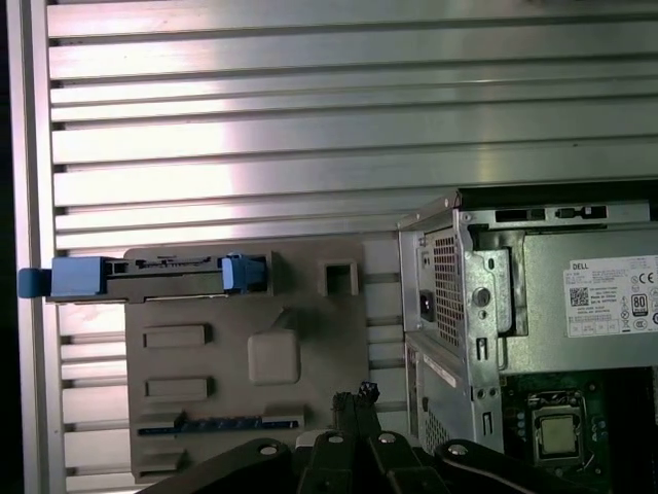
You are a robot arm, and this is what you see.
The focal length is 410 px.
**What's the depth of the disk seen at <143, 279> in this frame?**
22.1 cm

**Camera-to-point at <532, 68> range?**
38.7 cm

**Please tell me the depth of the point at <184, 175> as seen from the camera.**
37.8 cm

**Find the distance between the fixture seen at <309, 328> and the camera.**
37.0 cm

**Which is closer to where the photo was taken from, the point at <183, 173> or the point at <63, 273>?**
the point at <63, 273>

